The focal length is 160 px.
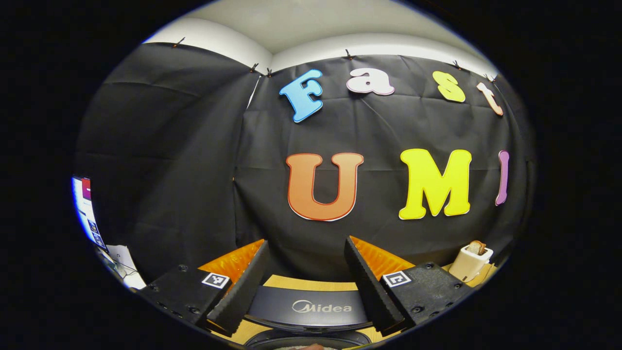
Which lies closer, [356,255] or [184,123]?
[356,255]

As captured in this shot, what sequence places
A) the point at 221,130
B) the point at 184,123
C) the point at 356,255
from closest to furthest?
1. the point at 356,255
2. the point at 184,123
3. the point at 221,130

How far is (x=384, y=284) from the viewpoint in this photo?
60 millimetres

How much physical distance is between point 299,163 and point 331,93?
0.41 meters

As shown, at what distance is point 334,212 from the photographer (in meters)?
0.52

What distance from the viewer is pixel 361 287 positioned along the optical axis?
0.260 ft

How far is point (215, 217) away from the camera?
22.55 inches

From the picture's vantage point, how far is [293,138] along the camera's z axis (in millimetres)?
635

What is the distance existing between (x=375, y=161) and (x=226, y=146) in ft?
2.16

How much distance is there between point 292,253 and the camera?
539 millimetres

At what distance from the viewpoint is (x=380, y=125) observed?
517 mm

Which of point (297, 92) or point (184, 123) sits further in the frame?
point (297, 92)

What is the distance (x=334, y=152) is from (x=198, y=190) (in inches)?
23.41

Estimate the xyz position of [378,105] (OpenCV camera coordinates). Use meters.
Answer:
(0.277, -0.330, 0.523)

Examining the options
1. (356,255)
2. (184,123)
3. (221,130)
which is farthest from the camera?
(221,130)

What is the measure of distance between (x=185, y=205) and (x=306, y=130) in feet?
2.09

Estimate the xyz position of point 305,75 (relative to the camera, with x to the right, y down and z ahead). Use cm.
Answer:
(-2.4, -63.3, 67.7)

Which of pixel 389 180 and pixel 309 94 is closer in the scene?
pixel 389 180

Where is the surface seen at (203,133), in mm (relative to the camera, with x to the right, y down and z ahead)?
(-486, -223, 555)

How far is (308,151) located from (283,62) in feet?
2.92

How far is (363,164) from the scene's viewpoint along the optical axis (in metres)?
0.52

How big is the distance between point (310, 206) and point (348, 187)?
15.2 cm

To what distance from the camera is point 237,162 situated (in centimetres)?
67.1
